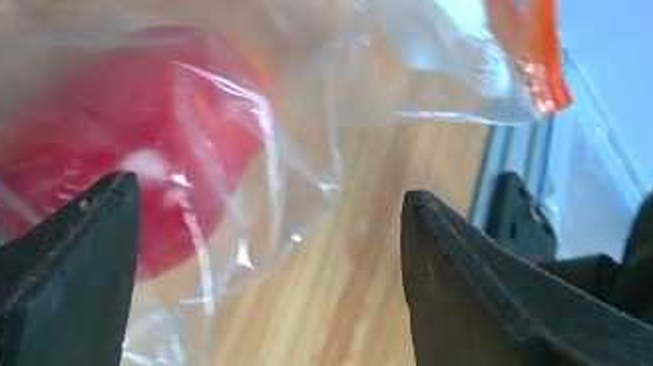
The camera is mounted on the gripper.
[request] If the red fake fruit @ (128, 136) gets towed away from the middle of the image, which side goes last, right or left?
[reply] Right.
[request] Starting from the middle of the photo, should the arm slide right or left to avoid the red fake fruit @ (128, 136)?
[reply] Right.
